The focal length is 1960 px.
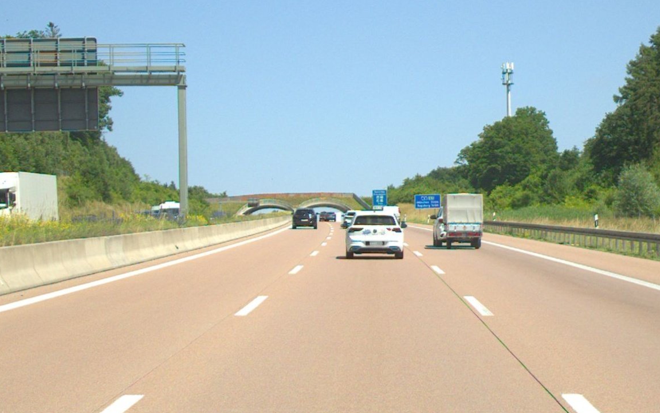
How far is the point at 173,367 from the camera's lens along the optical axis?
18.5 metres

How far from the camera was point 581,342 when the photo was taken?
21.9 m

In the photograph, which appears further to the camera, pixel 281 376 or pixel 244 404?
pixel 281 376

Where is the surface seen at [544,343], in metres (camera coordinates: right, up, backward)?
(2.37, -1.51, -21.65)

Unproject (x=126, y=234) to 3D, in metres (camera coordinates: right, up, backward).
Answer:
(-5.14, -0.72, -49.88)

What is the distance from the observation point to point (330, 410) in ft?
48.1

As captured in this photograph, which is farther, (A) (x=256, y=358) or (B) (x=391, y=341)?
(B) (x=391, y=341)

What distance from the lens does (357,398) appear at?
51.4 feet

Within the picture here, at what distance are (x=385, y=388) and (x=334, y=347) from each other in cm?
485

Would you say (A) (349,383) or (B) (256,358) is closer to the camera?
(A) (349,383)

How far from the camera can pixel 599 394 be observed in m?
15.9

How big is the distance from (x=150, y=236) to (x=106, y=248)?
29.6 feet

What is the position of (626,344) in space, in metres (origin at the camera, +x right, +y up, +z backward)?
(3.27, -1.51, -21.59)

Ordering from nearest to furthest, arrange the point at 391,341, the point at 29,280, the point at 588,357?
1. the point at 588,357
2. the point at 391,341
3. the point at 29,280

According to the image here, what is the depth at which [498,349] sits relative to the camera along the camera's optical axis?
21.0m

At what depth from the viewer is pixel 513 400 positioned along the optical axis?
15489mm

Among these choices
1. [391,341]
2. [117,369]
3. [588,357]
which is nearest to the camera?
[117,369]

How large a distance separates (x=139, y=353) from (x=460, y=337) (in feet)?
13.8

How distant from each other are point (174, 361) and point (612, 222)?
193ft

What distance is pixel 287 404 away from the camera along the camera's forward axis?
1515 cm

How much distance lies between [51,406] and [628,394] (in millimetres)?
4681

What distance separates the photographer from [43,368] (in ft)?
60.8

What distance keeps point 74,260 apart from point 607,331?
777 inches
